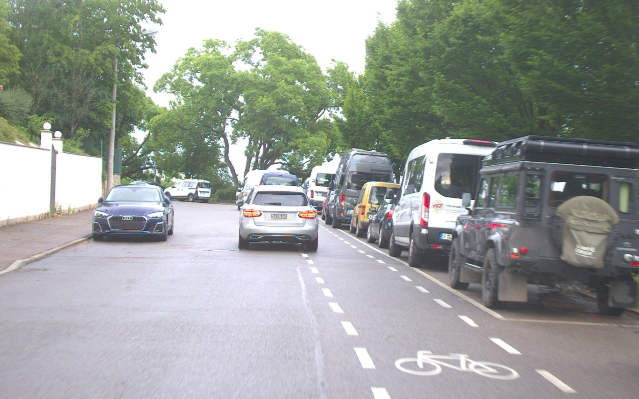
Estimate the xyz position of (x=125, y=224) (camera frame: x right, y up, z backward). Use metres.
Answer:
(-4.64, -0.71, -27.64)

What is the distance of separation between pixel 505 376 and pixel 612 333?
4.02 meters

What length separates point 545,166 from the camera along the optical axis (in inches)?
552

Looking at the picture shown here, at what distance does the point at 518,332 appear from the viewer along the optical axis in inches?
501

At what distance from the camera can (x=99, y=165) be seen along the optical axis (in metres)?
49.0

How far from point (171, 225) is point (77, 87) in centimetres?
2742

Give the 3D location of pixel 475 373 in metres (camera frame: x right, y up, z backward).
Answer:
(1.33, -1.48, -9.56)

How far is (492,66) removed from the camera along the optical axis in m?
24.2

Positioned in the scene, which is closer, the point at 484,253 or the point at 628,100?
the point at 628,100

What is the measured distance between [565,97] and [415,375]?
766 centimetres

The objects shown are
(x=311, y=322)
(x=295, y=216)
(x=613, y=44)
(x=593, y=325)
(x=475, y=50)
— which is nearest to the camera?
(x=311, y=322)

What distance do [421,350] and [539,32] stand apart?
7.02m

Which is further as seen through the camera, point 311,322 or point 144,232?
point 144,232

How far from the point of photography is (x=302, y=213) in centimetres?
2441

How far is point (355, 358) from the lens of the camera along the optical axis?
989cm

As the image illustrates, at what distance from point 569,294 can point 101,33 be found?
142ft

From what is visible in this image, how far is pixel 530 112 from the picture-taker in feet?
80.0

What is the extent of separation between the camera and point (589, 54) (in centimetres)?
1543

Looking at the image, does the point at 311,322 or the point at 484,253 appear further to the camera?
the point at 484,253

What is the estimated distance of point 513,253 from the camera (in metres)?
14.1

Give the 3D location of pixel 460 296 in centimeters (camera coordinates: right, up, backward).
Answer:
(208, -146, -1663)

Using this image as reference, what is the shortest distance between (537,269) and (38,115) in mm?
37944

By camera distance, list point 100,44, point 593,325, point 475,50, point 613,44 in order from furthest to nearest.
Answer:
point 100,44 → point 475,50 → point 613,44 → point 593,325
